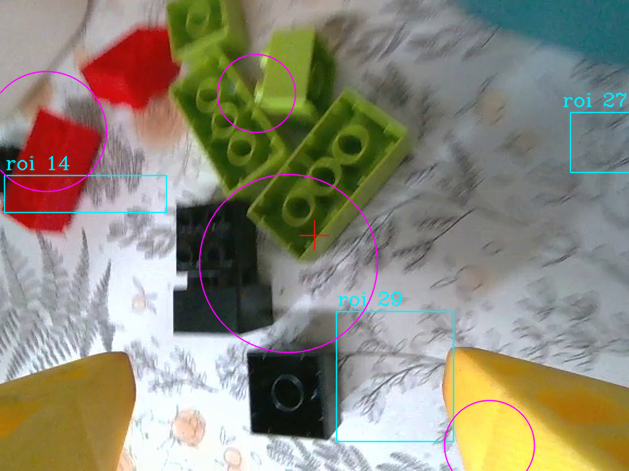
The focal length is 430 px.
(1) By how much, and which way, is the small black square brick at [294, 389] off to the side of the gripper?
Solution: right by 0.3 centimetres
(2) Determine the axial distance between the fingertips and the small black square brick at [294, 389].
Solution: 4.8 centimetres
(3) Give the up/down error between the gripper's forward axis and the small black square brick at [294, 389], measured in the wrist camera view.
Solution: down by 5.9 centimetres
